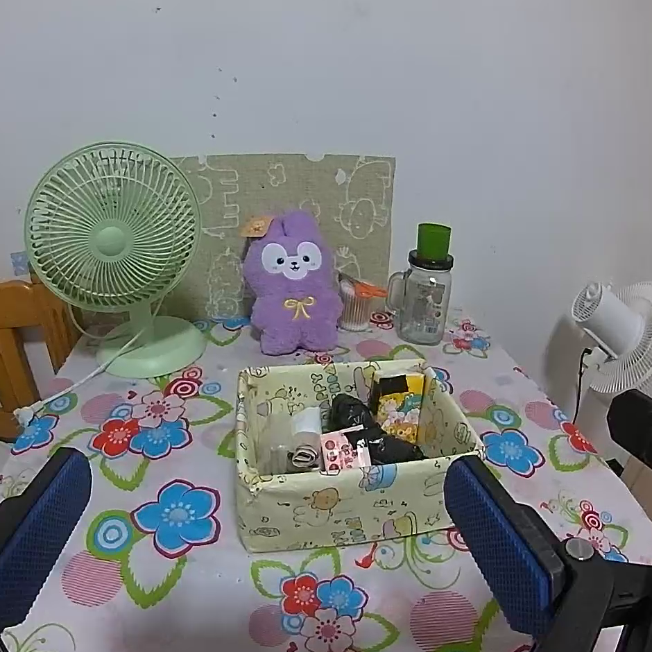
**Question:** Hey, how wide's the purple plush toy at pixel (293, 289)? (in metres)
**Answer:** Looks like 0.140 metres.

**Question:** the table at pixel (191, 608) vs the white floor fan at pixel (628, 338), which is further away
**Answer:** The white floor fan, by depth.

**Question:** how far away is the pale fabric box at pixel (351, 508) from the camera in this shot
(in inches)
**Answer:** It's about 11.7 inches away.

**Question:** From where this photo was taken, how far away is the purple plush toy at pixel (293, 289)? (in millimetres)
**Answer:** Approximately 621 millimetres.

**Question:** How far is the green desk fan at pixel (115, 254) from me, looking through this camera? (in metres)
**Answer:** Depth: 0.465 metres.

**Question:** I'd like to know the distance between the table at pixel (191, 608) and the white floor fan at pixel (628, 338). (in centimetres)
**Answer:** It's about 88.1 centimetres.

